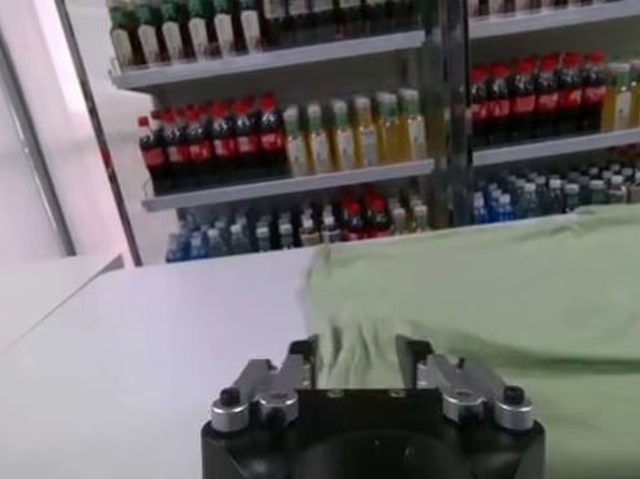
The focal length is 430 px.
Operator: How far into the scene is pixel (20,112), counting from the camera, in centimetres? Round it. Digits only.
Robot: 181
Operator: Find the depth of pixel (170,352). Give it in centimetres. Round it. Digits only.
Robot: 36
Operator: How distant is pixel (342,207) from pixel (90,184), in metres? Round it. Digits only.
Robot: 1.27
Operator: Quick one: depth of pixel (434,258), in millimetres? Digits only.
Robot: 457
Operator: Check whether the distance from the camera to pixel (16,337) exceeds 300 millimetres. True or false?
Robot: true
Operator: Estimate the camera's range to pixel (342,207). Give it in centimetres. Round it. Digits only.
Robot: 142
